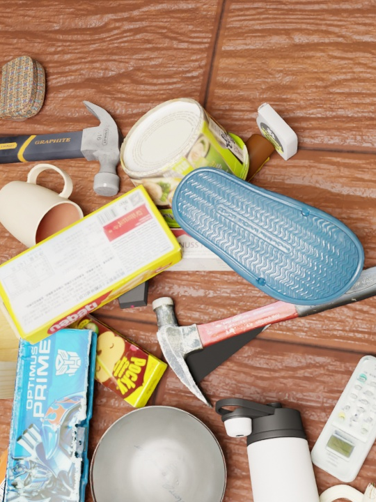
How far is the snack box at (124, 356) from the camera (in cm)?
77.7
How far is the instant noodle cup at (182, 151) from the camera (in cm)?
77.8
